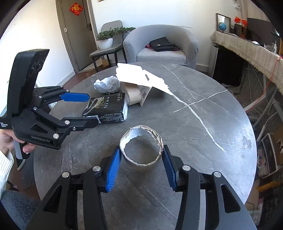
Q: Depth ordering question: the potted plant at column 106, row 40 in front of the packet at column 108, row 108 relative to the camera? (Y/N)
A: N
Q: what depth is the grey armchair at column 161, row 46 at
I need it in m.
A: 0.943 m
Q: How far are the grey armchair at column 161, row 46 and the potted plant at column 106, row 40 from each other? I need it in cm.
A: 68.7 cm
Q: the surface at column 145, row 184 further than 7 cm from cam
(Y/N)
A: Y
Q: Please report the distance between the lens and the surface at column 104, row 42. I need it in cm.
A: 105.8 cm
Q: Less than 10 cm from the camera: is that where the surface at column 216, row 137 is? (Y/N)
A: N
